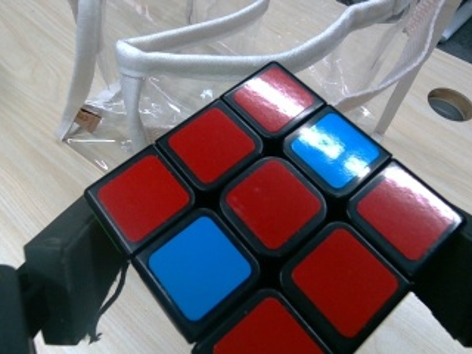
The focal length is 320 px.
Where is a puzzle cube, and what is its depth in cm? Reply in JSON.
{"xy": [270, 211], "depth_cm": 5.6}
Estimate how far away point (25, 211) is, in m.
0.261
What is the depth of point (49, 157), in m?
0.289
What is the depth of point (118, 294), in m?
0.231
